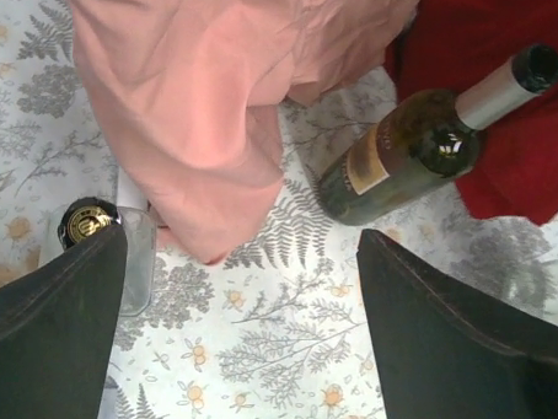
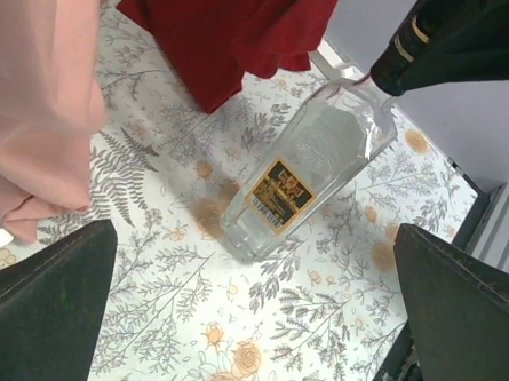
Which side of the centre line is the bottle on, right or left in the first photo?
right

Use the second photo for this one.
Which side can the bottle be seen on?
right

